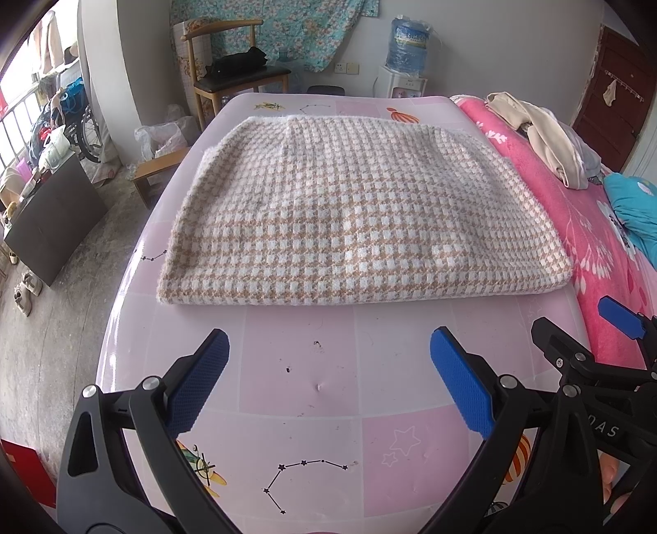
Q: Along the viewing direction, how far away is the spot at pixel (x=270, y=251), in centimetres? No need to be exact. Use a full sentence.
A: Along the camera's viewing axis, the spot at pixel (x=270, y=251) is 22 centimetres out.
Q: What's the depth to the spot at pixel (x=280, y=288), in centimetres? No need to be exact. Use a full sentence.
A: The z-distance from the camera to the spot at pixel (x=280, y=288) is 21 centimetres.
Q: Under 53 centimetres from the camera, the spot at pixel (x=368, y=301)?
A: Yes.
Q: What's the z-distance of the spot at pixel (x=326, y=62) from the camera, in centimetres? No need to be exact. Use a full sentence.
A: From the viewpoint of this photo, the spot at pixel (x=326, y=62) is 127 centimetres away.
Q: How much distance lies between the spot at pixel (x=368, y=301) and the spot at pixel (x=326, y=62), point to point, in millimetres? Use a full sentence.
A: The Euclidean distance from the spot at pixel (x=368, y=301) to the spot at pixel (x=326, y=62) measures 1716 millimetres.
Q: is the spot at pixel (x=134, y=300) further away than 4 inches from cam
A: Yes.
